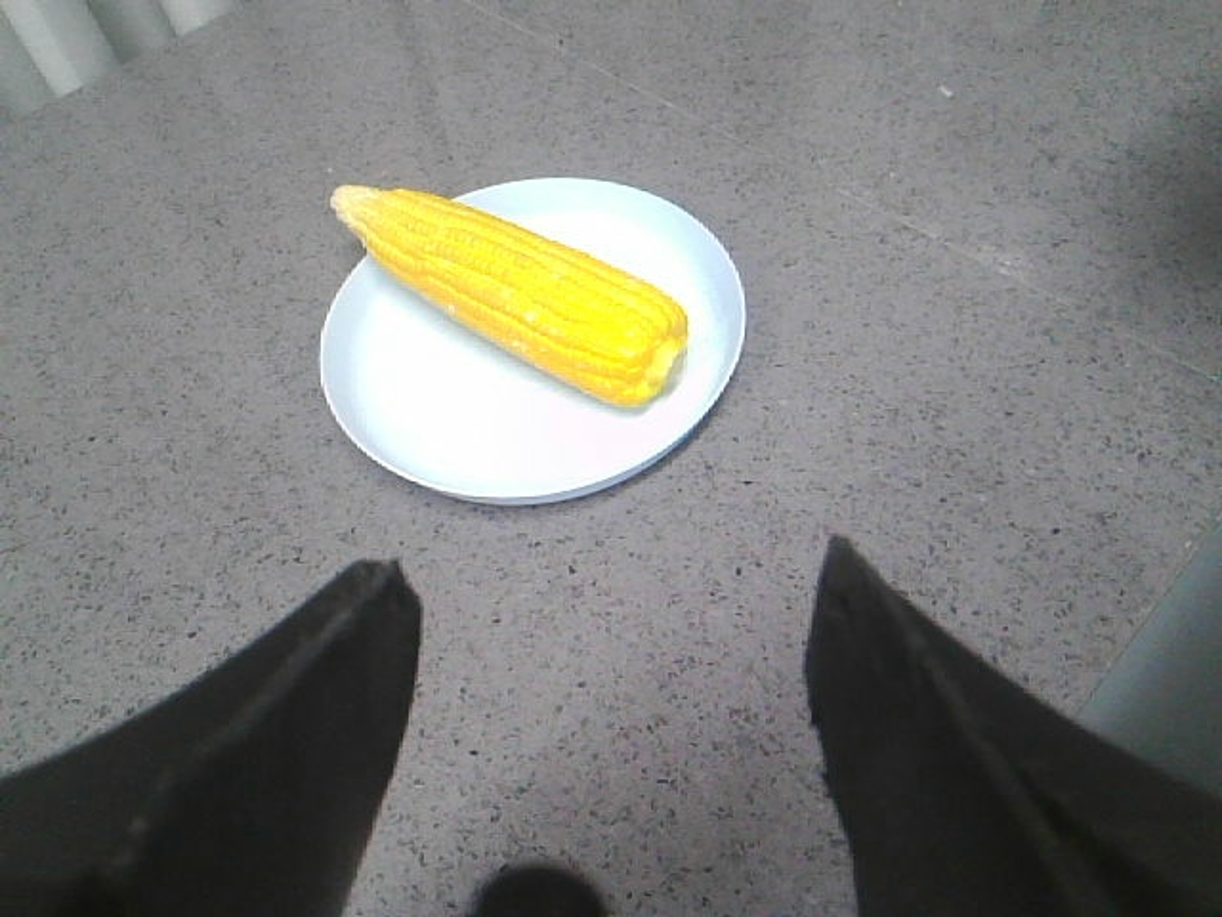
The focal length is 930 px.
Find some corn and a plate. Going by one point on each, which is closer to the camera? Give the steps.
Corn: at (583, 319), depth ≈ 36.2 cm
Plate: at (440, 405), depth ≈ 39.9 cm
Compare the depths: 36.2 < 39.9
Answer: corn
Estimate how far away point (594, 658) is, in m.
0.328
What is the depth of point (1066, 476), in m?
0.352
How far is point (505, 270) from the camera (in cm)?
37.6
